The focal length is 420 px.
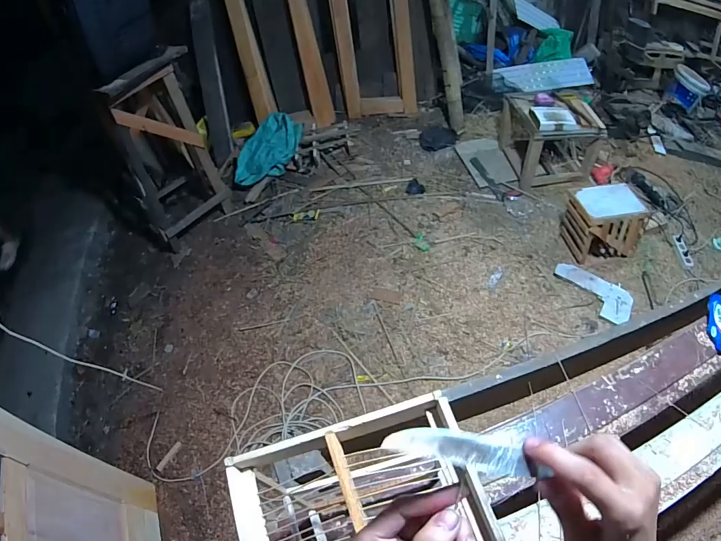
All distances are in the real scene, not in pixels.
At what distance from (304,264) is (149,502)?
3.632 ft

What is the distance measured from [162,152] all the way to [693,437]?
2456 millimetres

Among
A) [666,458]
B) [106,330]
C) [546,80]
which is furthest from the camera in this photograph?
[546,80]

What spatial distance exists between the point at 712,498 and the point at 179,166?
9.263ft

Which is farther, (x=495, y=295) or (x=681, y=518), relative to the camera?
(x=495, y=295)

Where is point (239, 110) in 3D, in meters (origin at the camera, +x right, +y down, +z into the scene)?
(-0.751, -0.999, 2.389)

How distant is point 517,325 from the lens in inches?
56.04

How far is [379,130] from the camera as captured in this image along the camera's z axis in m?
2.280

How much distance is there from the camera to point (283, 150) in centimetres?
210.0

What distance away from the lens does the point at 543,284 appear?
150.7 cm

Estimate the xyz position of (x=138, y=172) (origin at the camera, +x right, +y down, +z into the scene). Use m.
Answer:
(-1.082, -0.503, 1.806)

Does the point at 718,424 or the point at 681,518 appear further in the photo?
the point at 681,518

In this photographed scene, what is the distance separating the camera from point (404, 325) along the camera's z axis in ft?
4.840

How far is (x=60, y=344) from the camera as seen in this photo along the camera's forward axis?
5.150 ft

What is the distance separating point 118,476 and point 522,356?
1.391 meters

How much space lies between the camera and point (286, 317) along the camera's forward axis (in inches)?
61.72

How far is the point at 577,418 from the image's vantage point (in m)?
0.647

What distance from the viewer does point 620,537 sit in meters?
0.177

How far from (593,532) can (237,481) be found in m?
0.308

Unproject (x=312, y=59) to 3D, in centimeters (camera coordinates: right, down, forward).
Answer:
(-29.8, -125.8, 225.4)

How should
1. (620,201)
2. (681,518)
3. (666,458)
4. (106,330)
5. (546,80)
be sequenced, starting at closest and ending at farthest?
(666,458) < (681,518) < (620,201) < (106,330) < (546,80)

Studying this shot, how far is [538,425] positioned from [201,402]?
1174mm
